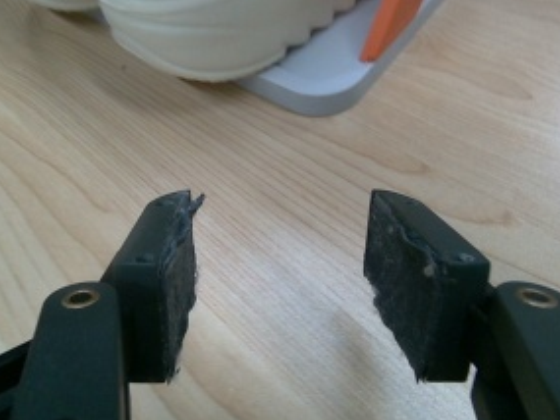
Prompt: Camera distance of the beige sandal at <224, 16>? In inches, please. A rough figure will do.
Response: about 6 in

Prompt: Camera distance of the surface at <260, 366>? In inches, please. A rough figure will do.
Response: about 5 in

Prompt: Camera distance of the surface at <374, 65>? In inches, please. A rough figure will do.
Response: about 7 in

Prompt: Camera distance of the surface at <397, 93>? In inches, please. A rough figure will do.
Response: about 7 in

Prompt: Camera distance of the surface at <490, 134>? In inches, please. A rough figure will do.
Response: about 7 in

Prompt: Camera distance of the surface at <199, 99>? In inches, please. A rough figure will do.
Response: about 8 in

